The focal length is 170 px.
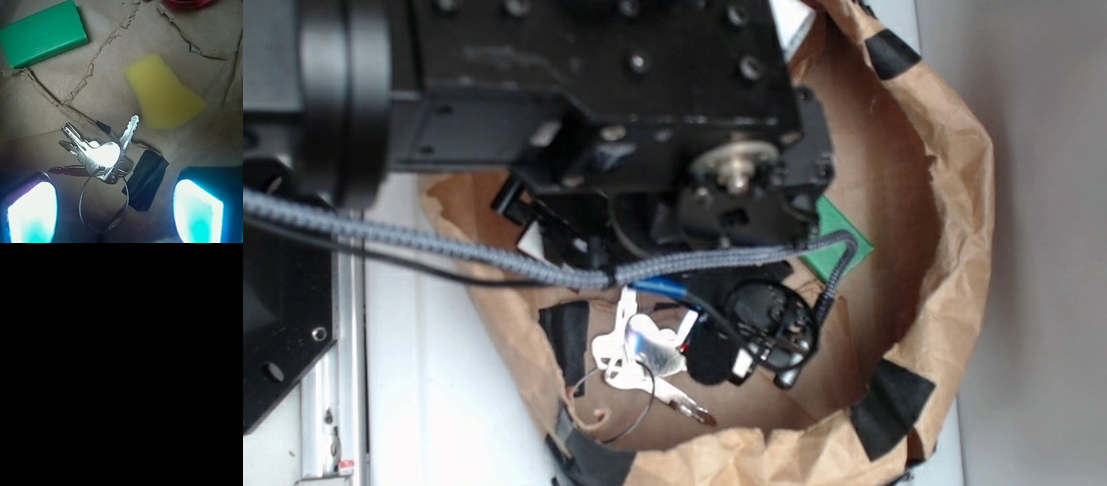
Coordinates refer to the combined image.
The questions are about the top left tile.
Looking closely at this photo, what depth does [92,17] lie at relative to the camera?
127mm

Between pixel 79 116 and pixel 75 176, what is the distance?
0.182 ft

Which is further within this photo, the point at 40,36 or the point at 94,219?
the point at 94,219

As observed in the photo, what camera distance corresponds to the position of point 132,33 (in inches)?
5.22

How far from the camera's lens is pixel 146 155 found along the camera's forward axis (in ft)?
0.475

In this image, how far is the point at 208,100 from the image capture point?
0.144 metres

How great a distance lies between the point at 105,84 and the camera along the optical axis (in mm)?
138

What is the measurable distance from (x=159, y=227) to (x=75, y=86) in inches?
6.03

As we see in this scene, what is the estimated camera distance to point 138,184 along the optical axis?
0.149 meters

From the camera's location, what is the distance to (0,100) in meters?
0.130

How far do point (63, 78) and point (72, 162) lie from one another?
0.072 metres

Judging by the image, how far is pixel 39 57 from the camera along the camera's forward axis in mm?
120

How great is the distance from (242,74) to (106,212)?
166 millimetres

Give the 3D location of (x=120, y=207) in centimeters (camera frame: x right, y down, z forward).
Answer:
(-0.1, 8.0, 15.2)

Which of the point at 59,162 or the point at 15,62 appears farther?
the point at 59,162

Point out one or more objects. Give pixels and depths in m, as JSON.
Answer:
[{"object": "green block", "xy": [42, 34], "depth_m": 0.114}, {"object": "silver keys", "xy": [100, 152], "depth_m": 0.133}, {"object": "yellow sponge", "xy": [162, 93], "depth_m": 0.115}]

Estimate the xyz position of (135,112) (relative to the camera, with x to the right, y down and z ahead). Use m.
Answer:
(0.012, -0.007, 0.143)
